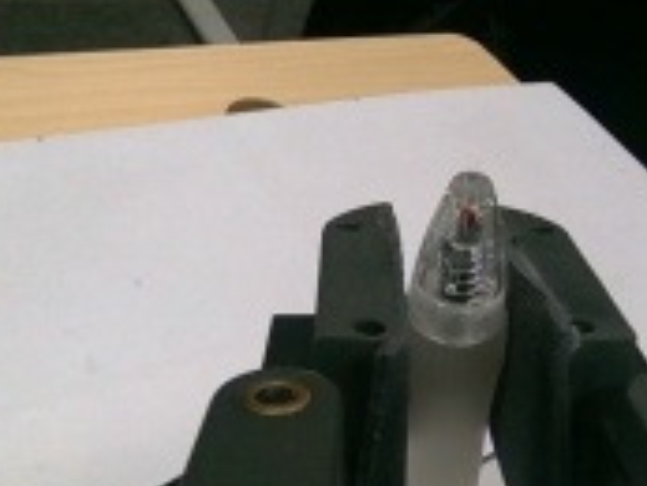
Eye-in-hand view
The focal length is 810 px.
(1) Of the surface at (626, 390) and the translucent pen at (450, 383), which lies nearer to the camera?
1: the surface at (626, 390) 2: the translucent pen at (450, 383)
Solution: 1
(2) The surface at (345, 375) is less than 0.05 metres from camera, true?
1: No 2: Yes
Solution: 1
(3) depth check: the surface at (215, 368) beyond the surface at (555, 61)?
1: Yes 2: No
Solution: 2
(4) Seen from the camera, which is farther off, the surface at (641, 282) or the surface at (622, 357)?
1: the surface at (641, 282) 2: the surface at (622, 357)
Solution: 1
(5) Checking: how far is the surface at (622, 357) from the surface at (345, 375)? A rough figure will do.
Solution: 0.03 metres.
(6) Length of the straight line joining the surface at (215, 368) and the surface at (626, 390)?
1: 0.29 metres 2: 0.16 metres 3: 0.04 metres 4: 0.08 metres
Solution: 1
